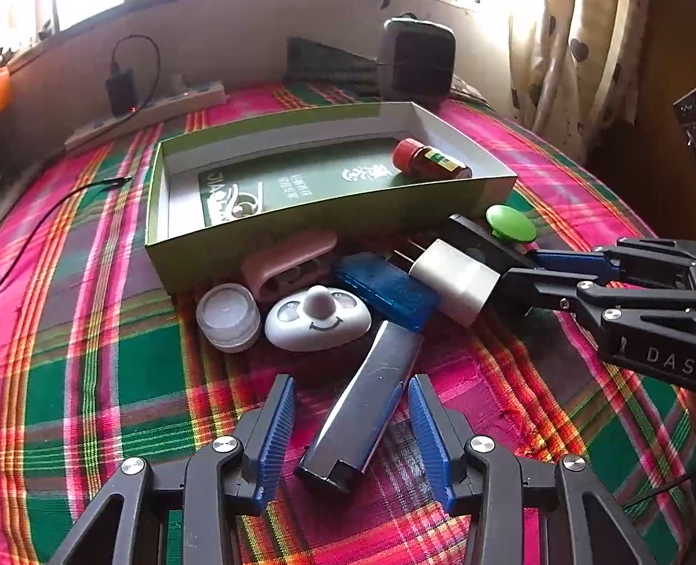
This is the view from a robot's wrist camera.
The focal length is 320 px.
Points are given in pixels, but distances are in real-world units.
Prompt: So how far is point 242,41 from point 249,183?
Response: 15.5 inches.

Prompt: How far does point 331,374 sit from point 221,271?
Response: 3.0 inches.

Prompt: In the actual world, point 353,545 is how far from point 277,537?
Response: 1.1 inches.

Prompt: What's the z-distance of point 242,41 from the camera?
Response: 15.8 inches.

